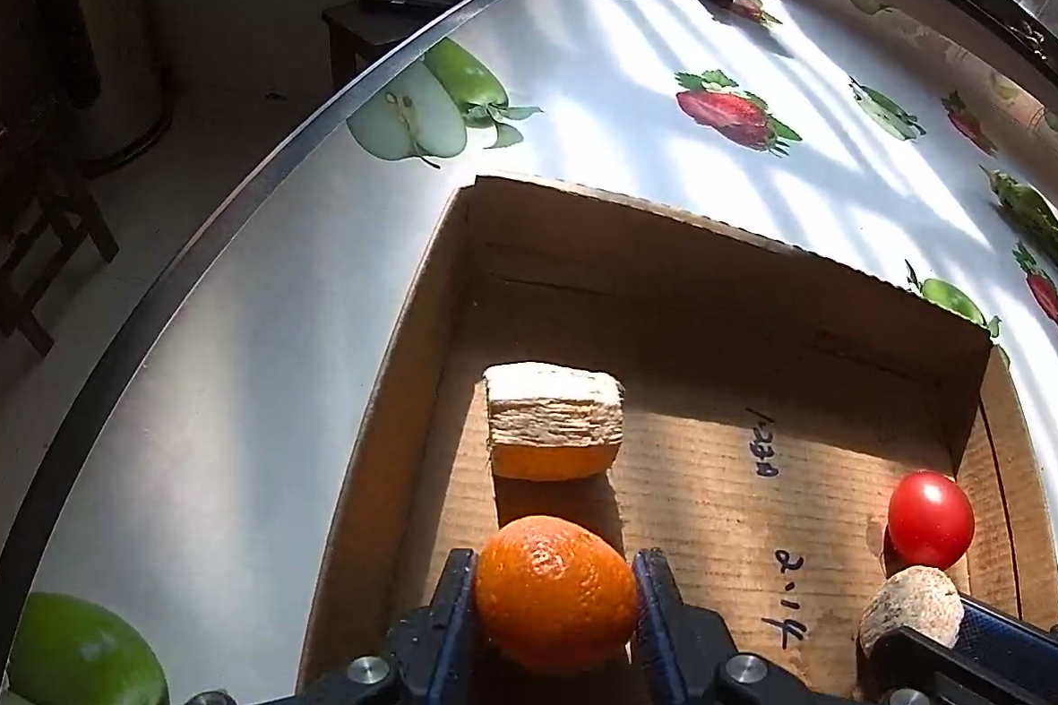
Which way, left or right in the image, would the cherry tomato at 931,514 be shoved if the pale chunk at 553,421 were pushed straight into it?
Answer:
Right
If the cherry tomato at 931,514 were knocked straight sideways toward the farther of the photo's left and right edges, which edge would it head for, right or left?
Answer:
Left
